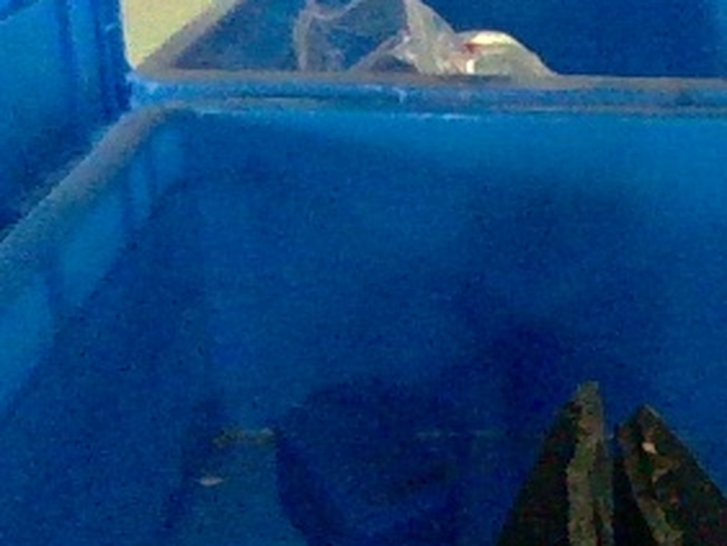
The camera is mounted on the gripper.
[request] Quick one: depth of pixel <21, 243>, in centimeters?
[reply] 31.9 cm
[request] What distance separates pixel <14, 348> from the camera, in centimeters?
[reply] 29.8 cm
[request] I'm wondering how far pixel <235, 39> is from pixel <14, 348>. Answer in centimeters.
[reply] 30.7 cm
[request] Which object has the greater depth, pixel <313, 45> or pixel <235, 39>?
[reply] pixel <313, 45>
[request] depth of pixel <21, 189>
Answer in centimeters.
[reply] 74.1 cm
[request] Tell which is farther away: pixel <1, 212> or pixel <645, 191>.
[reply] pixel <1, 212>
